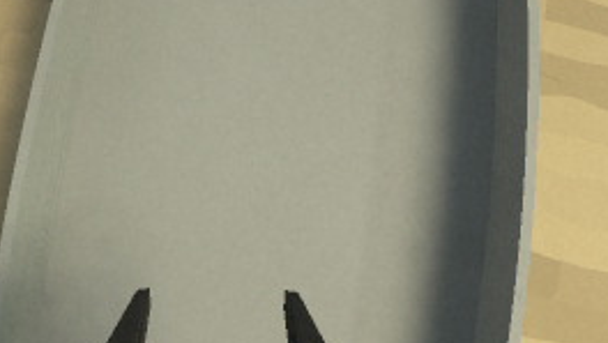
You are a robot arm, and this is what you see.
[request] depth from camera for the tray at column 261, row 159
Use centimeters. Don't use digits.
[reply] twenty-four centimetres
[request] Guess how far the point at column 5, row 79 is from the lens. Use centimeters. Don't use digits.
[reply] twenty-four centimetres
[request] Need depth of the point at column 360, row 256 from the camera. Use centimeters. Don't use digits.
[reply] twenty-three centimetres
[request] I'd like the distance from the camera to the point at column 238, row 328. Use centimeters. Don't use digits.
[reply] twenty-three centimetres
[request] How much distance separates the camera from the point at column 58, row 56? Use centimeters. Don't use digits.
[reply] twenty-one centimetres
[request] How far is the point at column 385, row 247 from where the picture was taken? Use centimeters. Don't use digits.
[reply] twenty-three centimetres
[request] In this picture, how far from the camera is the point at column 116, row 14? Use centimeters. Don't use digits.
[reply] twenty-five centimetres
